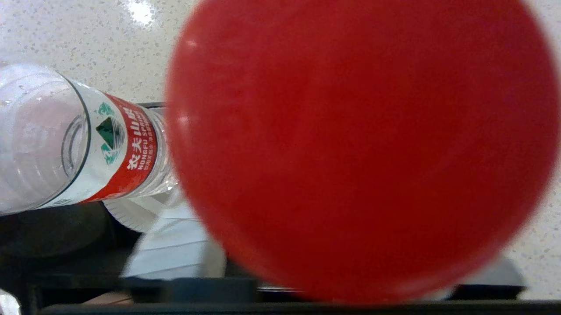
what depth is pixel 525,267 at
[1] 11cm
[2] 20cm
2
